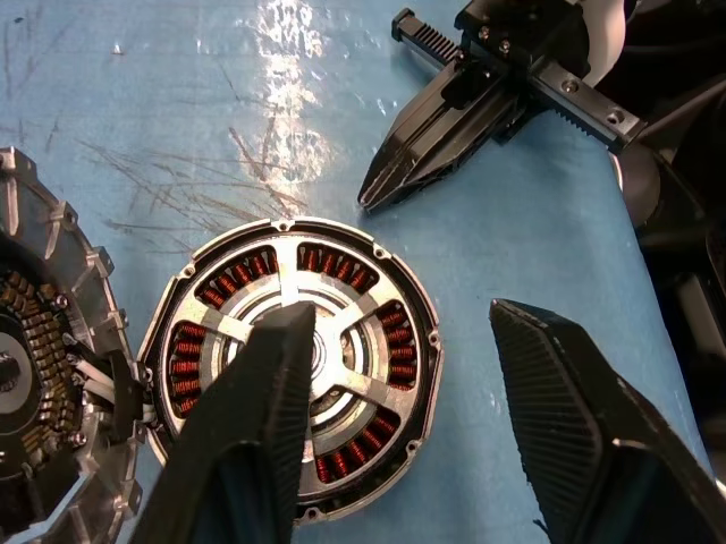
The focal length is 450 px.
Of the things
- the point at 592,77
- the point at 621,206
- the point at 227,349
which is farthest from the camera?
the point at 621,206

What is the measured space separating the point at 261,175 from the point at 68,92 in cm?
9.7

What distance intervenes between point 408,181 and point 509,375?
100mm

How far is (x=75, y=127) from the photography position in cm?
19.4

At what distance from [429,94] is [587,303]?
0.111m

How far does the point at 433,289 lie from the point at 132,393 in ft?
0.380

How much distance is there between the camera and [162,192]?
18.8 centimetres

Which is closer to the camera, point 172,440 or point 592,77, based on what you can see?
point 172,440

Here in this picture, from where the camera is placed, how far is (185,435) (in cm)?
6.4

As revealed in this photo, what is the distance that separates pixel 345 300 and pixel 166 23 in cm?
17.4

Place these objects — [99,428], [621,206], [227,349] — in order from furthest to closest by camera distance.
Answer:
[621,206] > [227,349] > [99,428]

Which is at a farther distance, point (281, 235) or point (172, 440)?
point (281, 235)

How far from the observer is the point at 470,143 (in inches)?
7.06

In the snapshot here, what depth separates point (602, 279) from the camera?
195mm

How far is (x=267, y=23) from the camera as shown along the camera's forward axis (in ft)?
0.739

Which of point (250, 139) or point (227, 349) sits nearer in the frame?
point (227, 349)

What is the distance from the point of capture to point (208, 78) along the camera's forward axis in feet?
0.690

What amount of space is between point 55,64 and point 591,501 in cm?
25.9

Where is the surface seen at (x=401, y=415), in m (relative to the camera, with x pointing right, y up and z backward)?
(0.012, -0.042, -0.133)

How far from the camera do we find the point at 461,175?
206 millimetres

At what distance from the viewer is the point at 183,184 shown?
0.625ft

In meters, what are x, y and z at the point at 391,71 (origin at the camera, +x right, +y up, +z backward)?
(0.016, 0.102, -0.223)

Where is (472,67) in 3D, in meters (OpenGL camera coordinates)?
(0.046, 0.085, -0.181)
